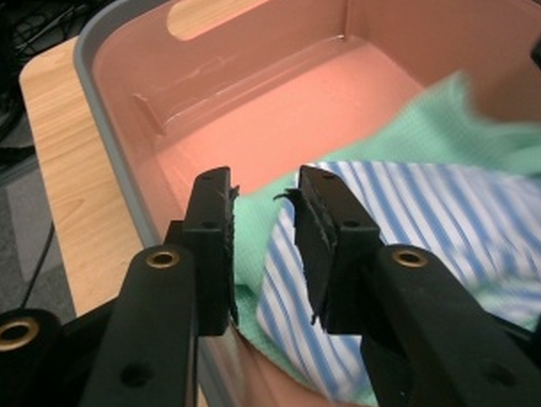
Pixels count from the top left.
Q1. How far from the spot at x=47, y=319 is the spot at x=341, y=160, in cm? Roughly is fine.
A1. 17 centimeters

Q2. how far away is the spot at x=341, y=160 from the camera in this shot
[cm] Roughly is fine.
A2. 21 centimeters

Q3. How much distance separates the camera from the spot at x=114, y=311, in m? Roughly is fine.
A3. 0.06 meters

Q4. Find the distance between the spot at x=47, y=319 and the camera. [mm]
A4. 59 millimeters

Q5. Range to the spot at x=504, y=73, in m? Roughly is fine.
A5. 0.20 meters

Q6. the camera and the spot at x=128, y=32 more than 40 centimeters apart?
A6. No

